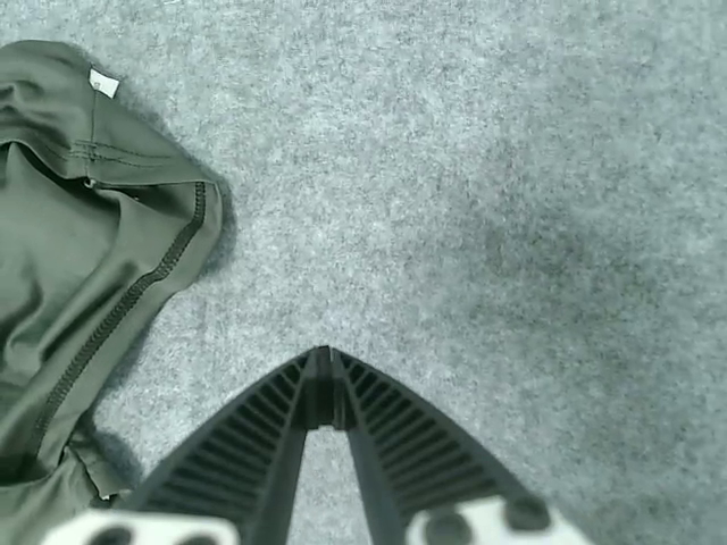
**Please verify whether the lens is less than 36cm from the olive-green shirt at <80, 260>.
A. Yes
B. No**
A

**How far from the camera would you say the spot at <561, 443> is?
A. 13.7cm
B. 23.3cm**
B

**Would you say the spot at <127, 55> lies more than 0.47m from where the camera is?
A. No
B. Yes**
A

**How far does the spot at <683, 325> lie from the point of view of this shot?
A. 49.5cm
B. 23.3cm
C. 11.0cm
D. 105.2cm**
B

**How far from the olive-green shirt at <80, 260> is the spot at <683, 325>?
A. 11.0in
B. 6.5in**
A

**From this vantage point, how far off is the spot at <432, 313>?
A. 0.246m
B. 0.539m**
A

